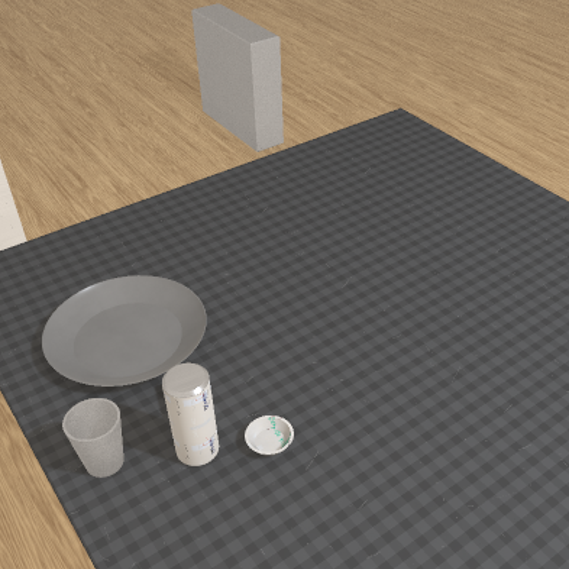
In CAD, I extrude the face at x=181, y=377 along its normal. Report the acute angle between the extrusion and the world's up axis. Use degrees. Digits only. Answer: 0
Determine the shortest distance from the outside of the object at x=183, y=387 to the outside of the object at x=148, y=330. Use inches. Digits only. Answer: 3.7
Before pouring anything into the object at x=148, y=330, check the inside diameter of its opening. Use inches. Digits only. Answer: 9.0
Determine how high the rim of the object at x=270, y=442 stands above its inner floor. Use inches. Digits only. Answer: 0.5
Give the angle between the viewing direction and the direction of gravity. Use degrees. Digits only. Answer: 50
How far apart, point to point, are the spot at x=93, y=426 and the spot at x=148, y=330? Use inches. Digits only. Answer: 8.5
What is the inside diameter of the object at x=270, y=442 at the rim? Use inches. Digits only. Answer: 2.1
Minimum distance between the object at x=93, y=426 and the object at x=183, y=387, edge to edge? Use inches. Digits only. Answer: 2.2
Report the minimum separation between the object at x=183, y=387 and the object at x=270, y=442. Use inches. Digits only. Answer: 1.3
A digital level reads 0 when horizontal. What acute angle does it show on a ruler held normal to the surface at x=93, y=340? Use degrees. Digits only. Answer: 90
